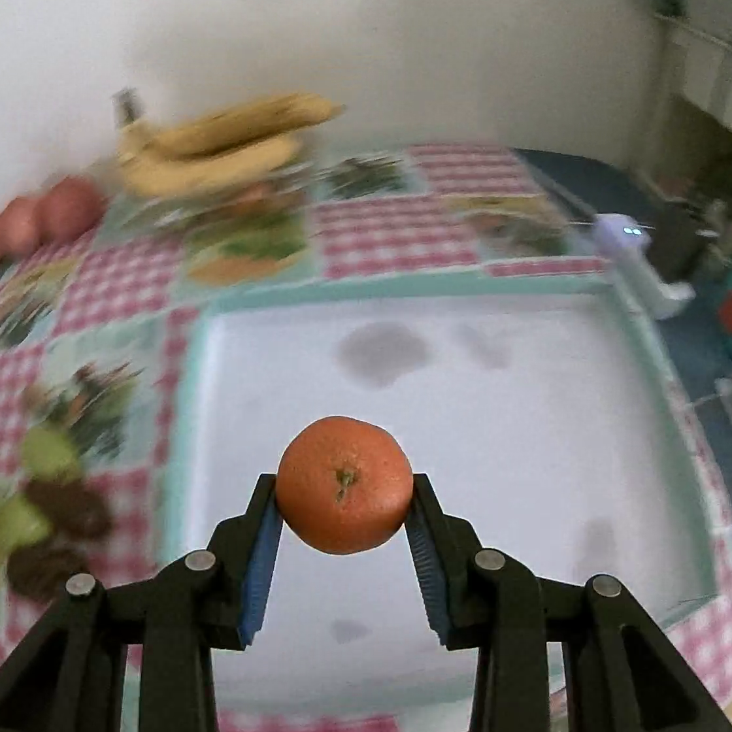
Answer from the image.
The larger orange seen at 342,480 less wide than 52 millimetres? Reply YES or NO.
YES

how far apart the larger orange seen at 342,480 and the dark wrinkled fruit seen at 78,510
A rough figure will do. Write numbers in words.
one hundred sixty-seven millimetres

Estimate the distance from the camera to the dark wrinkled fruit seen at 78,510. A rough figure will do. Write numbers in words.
one hundred seventy-six millimetres

